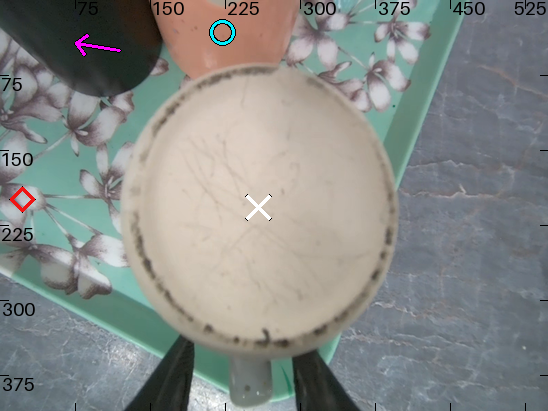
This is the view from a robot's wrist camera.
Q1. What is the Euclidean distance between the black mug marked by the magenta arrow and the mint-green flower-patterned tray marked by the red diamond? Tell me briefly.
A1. Best guess: 98 mm.

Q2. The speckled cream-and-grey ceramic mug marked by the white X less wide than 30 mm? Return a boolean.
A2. false

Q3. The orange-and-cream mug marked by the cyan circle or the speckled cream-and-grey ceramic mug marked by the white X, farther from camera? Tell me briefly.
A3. Looks like the orange-and-cream mug.

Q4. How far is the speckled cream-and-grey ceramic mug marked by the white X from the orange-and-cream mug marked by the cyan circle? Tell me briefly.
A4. 98 mm

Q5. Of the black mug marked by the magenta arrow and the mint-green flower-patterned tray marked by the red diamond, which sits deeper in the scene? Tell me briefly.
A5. The mint-green flower-patterned tray, by depth.

